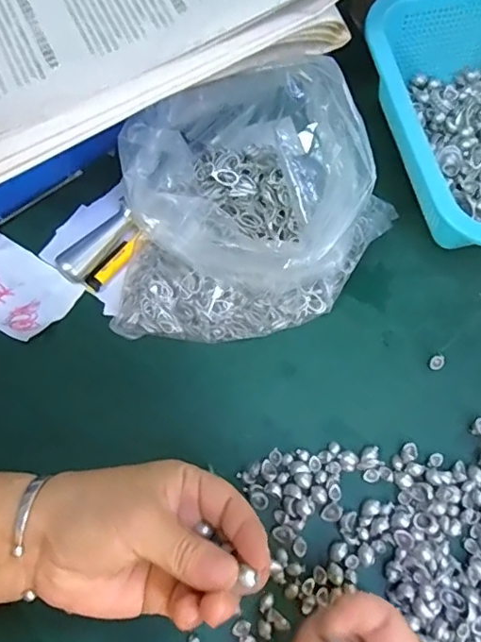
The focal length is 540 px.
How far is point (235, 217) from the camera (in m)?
0.299
